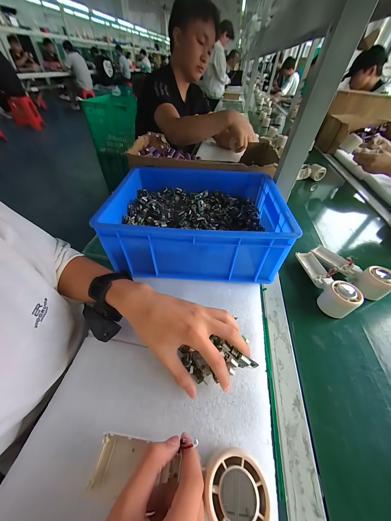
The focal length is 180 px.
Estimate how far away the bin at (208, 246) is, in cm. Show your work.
Edge pixels: (90, 219), (302, 232)
Actual size ≈ 47.6 cm
Size in the image = √((302 - 90)² + (232 - 219)²) = 212 px
Depth = focal length × actual size / size in the image = 180 × 47.6 / 212 = 40.4 cm
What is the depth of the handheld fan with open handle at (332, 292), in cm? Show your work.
Edge pixels: (295, 254), (360, 306)
Actual size ≈ 18.1 cm
Size in the image = √((360 - 295)² + (306 - 254)²) = 83 px
Depth = focal length × actual size / size in the image = 180 × 18.1 / 83 = 39.3 cm
